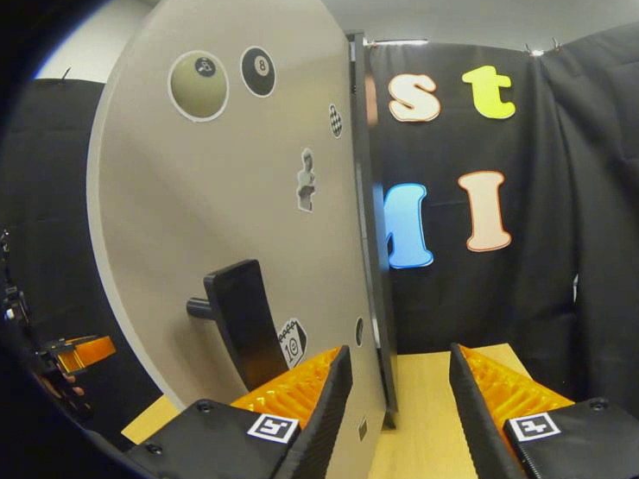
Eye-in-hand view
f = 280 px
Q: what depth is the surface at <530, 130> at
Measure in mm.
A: around 239 mm
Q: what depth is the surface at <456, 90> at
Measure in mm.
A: around 260 mm
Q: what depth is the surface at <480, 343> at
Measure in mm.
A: around 282 mm
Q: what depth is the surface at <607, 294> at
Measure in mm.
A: around 160 mm
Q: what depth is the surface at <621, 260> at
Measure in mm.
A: around 146 mm
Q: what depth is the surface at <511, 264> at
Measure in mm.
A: around 261 mm
